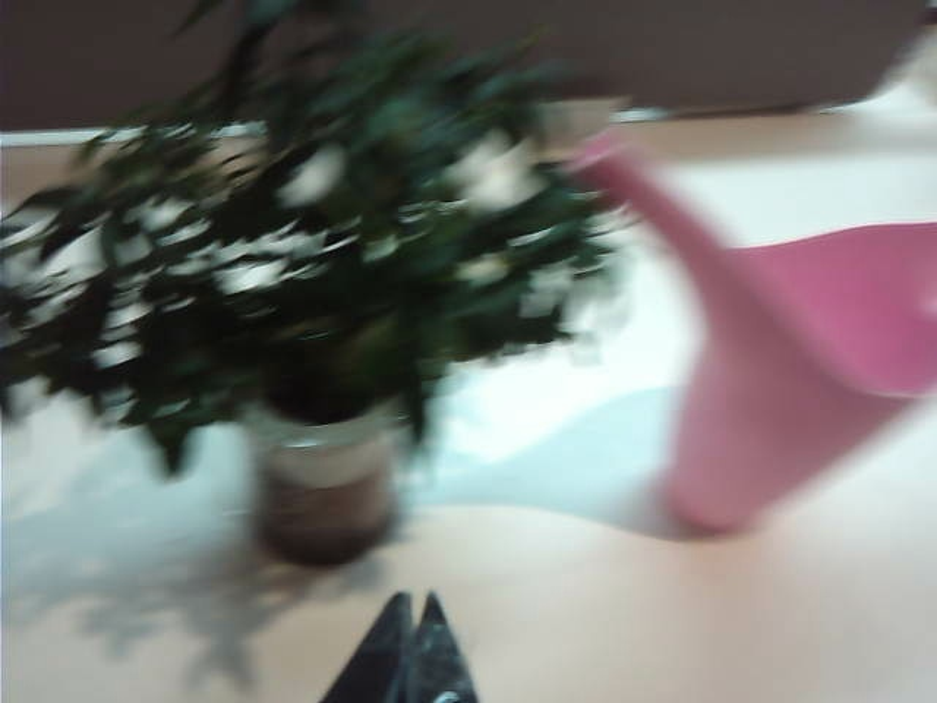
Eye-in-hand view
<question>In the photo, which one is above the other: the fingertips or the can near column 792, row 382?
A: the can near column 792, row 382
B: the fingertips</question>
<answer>A</answer>
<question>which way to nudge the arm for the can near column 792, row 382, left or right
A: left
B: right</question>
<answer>B</answer>
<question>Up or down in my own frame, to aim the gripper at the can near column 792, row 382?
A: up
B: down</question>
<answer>B</answer>
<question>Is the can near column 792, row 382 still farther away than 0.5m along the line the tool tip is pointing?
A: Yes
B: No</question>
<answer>B</answer>
